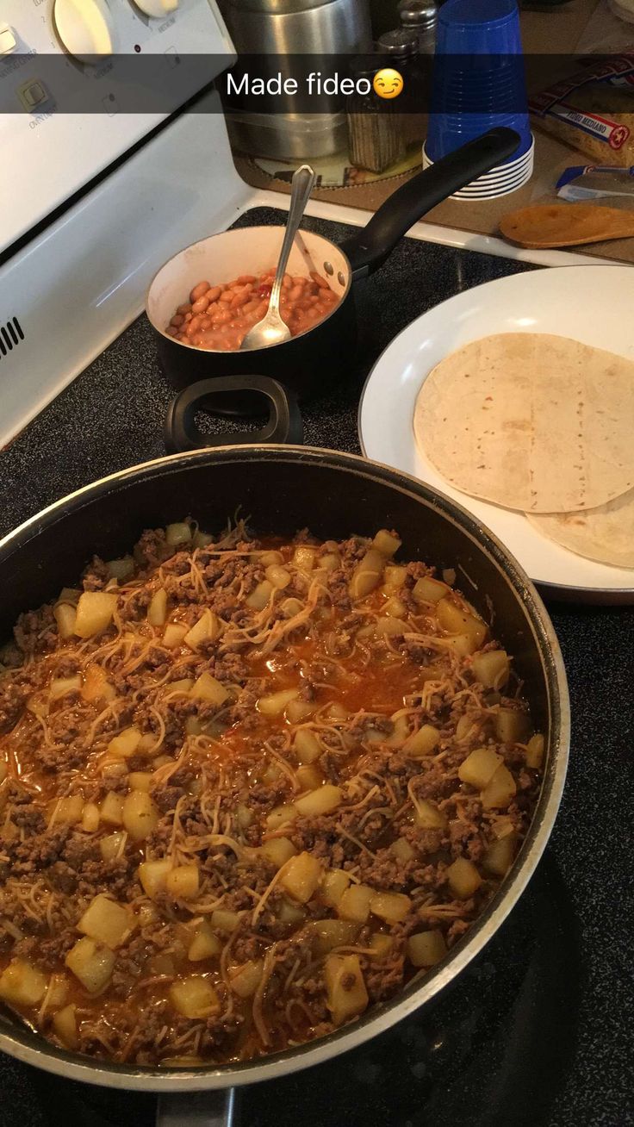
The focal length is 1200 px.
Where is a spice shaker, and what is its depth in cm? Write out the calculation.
Position in the image: (372, 127)
Opposite edges: (358, 59), (382, 171)
Size in pixels = √((382 - 358)² + (171 - 59)²) = 115 px
True size ≈ 9.9 cm
Depth = focal length × true size / size in pixels = 1200 × 9.9 / 115 = 103.3 cm
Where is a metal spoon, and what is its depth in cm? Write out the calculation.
Position in the image: (271, 315)
Opposite edges: (263, 347), (307, 165)
Size in pixels = √((307 - 263)² + (347 - 165)²) = 187 px
True size ≈ 13.8 cm
Depth = focal length × true size / size in pixels = 1200 × 13.8 / 187 = 88.6 cm
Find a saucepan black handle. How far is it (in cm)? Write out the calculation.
Position in the image: (425, 196)
Opposite edges: (348, 257), (512, 131)
Size in pixels = √((512 - 348)² + (257 - 131)²) = 207 px
True size ≈ 14.9 cm
Depth = focal length × true size / size in pixels = 1200 × 14.9 / 207 = 86.4 cm
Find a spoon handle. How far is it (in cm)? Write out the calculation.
Position in the image: (292, 227)
Opposite edges: (270, 312), (307, 165)
Size in pixels = √((307 - 270)² + (312 - 165)²) = 152 px
True size ≈ 11.6 cm
Depth = focal length × true size / size in pixels = 1200 × 11.6 / 152 = 91.6 cm
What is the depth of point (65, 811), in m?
0.666
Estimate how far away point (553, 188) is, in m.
1.016
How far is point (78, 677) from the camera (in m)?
0.724
